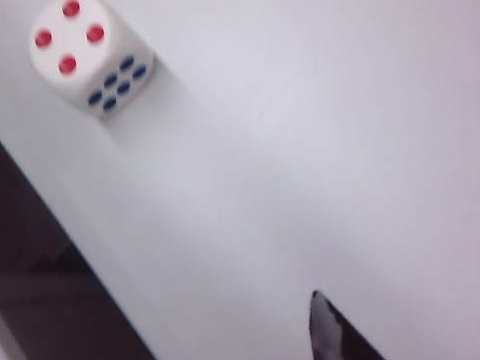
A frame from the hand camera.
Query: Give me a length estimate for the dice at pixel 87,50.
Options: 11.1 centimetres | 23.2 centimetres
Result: 11.1 centimetres
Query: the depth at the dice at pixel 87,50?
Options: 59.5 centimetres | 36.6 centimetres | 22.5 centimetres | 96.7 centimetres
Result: 36.6 centimetres
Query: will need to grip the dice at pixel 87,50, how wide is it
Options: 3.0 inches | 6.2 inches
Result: 3.0 inches
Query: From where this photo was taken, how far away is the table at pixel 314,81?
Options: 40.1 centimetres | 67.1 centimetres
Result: 40.1 centimetres
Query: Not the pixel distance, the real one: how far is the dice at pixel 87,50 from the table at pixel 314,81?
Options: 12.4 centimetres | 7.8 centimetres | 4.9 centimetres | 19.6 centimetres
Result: 19.6 centimetres
